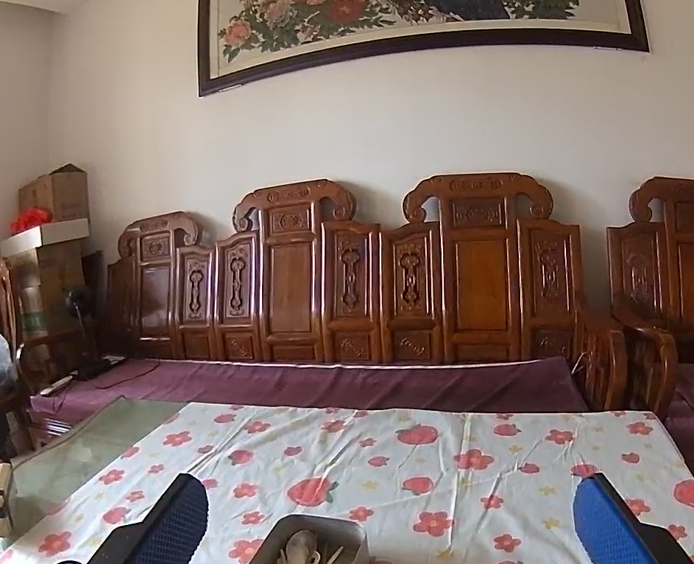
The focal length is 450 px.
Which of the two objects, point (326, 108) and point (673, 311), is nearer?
point (673, 311)

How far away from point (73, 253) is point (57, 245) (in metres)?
0.11

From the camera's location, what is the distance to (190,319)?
6.148ft

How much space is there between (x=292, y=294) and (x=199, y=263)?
1.570 ft

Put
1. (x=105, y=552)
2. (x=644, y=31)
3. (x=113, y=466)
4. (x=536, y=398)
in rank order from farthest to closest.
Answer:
(x=644, y=31), (x=536, y=398), (x=113, y=466), (x=105, y=552)

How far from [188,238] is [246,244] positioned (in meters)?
0.31

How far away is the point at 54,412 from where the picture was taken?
1450 millimetres

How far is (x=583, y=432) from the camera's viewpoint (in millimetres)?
728

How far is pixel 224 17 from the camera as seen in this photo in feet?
5.65

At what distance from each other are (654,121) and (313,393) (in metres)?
1.51

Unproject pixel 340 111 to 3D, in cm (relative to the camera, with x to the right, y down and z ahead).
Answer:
(-3.5, -65.4, 165.2)

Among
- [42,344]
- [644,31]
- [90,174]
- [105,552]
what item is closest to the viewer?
[105,552]

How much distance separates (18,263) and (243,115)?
1.29 metres

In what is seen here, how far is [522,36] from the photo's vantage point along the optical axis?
137.4 centimetres

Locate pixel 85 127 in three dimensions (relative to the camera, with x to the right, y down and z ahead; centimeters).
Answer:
(-142.9, -89.6, 209.0)

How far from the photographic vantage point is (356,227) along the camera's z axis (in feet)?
5.40

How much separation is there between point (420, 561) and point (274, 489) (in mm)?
291

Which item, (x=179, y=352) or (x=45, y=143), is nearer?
(x=179, y=352)

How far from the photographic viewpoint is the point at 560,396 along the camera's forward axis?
110.4 cm

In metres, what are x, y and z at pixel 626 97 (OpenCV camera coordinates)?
(0.956, -0.702, 1.297)

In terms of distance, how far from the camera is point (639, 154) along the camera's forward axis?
131.7 cm

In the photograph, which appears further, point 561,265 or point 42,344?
point 42,344

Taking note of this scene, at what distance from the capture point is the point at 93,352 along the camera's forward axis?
1.91 metres
